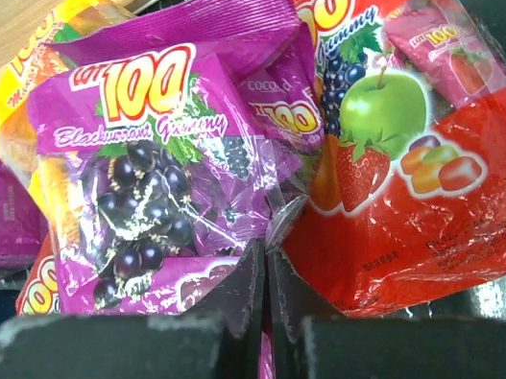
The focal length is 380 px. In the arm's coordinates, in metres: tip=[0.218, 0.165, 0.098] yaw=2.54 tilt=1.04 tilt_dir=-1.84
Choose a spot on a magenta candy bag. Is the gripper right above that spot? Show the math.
Magenta candy bag: at (2, 226)
Going straight down, the gripper lands at: (293, 251)
Error right in the picture ≈ -0.249 m
Error up in the picture ≈ 0.015 m
Picture right, in the arm's axes = (cos(yaw), sin(yaw)) = (cos(2.54), sin(2.54)) = (-0.824, 0.566)
Picture up, in the arm's axes = (-sin(yaw), cos(yaw)) = (-0.566, -0.824)
Move = error right × picture right + error up × picture up = -0.249 × (-0.824, 0.566) + 0.015 × (-0.566, -0.824) = (0.197, -0.153) m
New position = tip + move = (0.218, 0.165) + (0.197, -0.153) = (0.415, 0.012) m
Distance to move = √(0.197² + (-0.153)²) = 0.249 m
Lined up (within 0.02 m)? 0.249 ≥ 0.02, so no
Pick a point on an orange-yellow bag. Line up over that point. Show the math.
Orange-yellow bag: at (85, 11)
Going straight down, the gripper lands at: (293, 251)
Error right in the picture ≈ -0.136 m
Error up in the picture ≈ 0.149 m
Picture right, in the arm's axes = (cos(yaw), sin(yaw)) = (cos(2.54), sin(2.54)) = (-0.824, 0.566)
Picture up, in the arm's axes = (-sin(yaw), cos(yaw)) = (-0.566, -0.824)
Move = error right × picture right + error up × picture up = -0.136 × (-0.824, 0.566) + 0.149 × (-0.566, -0.824) = (0.028, -0.200) m
New position = tip + move = (0.218, 0.165) + (0.028, -0.200) = (0.246, -0.035) m
Distance to move = √(0.028² + (-0.200)²) = 0.202 m
Lined up already (within 0.02 m)? 0.202 ≥ 0.02, so no
